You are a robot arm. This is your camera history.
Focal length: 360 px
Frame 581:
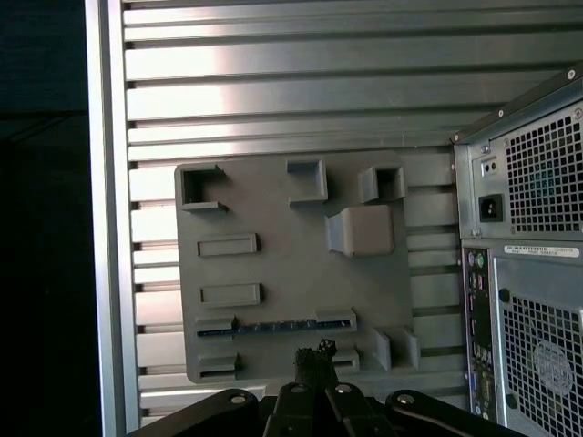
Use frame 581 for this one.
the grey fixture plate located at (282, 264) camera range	34.3 centimetres.
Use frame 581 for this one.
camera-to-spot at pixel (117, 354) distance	34.4 centimetres.
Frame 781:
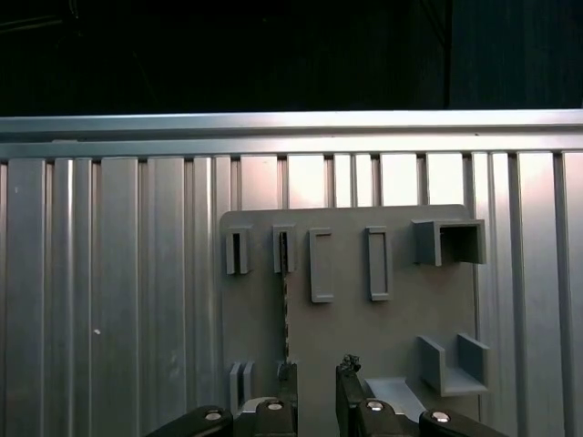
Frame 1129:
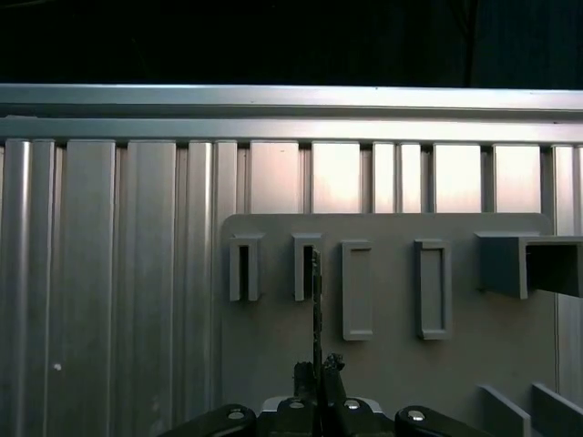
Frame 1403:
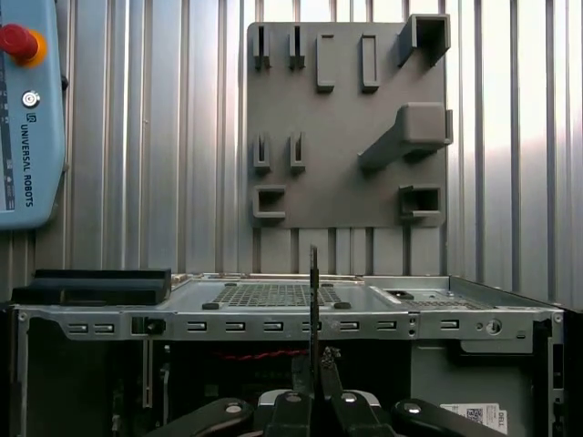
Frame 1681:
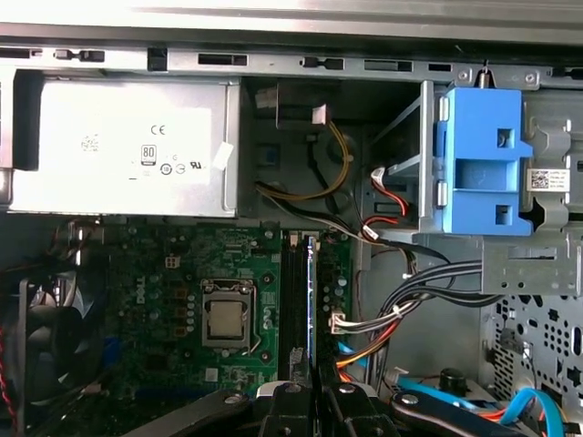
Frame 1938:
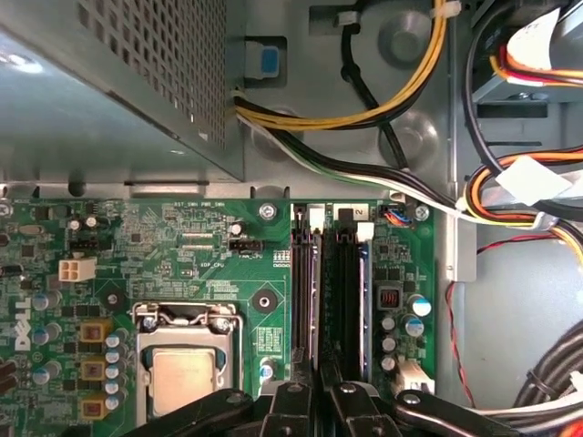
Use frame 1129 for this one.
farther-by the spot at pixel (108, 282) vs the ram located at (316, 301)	7.2 centimetres.
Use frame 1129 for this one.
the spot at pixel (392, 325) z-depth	22.2 centimetres.
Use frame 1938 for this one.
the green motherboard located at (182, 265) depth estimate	17.5 centimetres.
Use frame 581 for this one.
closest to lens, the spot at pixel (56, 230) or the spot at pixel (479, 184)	The spot at pixel (479, 184).
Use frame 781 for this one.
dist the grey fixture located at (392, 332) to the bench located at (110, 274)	23.8 centimetres.
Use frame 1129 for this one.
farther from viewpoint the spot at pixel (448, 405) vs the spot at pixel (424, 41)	The spot at pixel (424, 41).
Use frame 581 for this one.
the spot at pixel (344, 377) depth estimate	34.5 centimetres.
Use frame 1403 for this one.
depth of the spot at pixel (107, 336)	20.5 centimetres.
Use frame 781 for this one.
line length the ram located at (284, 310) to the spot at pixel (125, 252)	14.2 centimetres.
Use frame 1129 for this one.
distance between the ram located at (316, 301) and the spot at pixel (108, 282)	14.6 centimetres.
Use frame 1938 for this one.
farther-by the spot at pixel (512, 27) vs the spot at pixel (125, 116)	4.7 centimetres.
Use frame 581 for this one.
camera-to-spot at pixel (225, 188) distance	34.5 centimetres.
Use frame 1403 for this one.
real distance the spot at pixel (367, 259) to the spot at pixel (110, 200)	27.5 centimetres.
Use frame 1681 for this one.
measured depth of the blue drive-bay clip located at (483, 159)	19.8 centimetres.
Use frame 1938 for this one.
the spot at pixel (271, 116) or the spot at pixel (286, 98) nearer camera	The spot at pixel (271, 116).
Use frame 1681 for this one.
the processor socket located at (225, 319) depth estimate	34.3 centimetres.
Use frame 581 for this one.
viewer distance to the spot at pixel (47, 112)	110.3 centimetres.
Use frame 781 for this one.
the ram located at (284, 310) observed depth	29.1 centimetres.
